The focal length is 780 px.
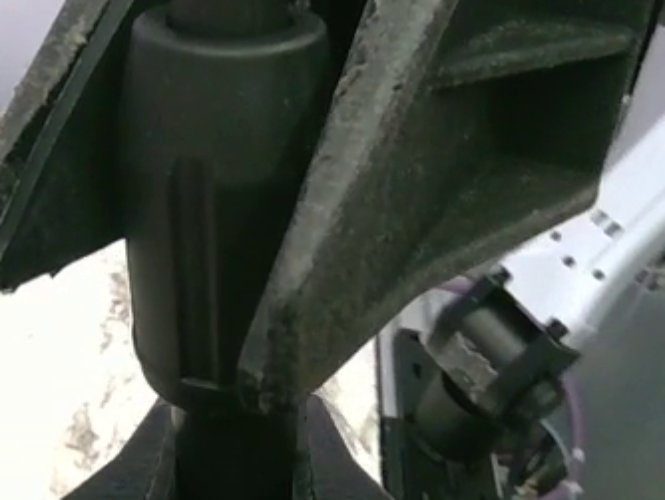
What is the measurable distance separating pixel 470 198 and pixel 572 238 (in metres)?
0.378

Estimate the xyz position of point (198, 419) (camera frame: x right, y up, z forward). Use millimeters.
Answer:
(-16, -20, 92)

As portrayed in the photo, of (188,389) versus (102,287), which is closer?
(188,389)

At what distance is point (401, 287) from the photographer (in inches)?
3.54

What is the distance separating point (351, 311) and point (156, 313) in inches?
0.89

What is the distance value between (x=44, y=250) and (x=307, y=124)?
0.030 meters

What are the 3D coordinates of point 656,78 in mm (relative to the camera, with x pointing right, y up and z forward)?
(271, 142, 685)

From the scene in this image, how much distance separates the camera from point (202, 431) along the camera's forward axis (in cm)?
9.3

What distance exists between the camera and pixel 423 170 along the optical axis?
0.287 ft

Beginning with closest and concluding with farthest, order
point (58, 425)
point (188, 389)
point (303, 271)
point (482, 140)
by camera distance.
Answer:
point (303, 271)
point (188, 389)
point (482, 140)
point (58, 425)

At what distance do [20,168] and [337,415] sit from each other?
50.7 cm

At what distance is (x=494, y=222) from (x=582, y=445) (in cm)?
56.8

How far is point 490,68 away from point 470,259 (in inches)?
0.94

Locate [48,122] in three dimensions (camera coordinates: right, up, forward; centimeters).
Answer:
(-2.8, 1.3, 7.6)

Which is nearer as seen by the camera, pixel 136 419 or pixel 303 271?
pixel 303 271

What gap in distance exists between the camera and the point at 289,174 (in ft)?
0.256

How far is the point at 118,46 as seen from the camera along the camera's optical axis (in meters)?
0.080

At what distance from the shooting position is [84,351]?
53.4 cm

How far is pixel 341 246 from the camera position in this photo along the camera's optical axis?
0.070 meters

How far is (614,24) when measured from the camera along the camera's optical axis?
115mm

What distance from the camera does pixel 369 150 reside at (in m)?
0.069

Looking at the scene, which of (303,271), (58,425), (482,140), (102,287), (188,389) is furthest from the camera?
(102,287)

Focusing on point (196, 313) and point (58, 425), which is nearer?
point (196, 313)
